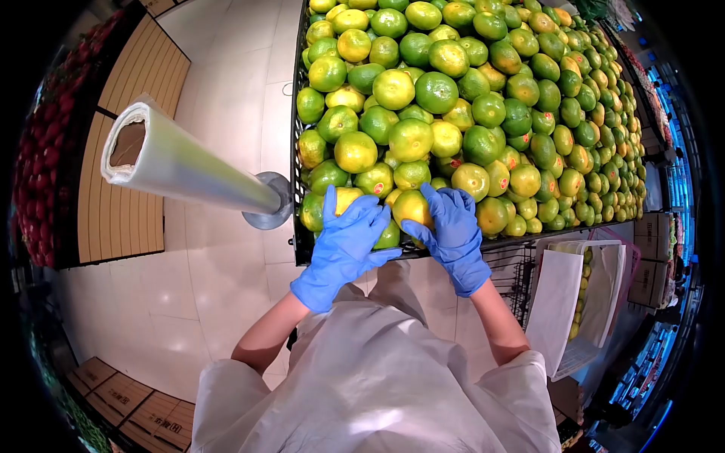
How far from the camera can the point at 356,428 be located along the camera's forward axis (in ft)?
0.484

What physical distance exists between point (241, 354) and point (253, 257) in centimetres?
110.5

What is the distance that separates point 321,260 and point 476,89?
0.363 metres

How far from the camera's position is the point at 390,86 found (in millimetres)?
281

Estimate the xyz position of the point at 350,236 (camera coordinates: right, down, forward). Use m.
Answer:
(-0.014, 0.007, 0.307)

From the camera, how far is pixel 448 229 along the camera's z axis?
0.929 feet

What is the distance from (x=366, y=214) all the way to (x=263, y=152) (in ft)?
4.062

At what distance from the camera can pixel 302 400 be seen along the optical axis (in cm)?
17.2

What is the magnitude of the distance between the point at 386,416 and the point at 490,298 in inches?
8.57

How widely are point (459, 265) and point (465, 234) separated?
0.139 ft

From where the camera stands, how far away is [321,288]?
0.994 feet

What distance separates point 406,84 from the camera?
280 millimetres

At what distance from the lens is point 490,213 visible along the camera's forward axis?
35.3 cm

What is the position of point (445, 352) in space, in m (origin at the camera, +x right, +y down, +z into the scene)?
(0.143, 0.203, 0.336)

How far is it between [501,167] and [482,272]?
0.189 metres

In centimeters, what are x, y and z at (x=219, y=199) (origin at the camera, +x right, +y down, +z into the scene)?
(-14.6, -3.3, 20.7)

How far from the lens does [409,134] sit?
0.292 m

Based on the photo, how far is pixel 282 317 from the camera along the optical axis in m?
0.310
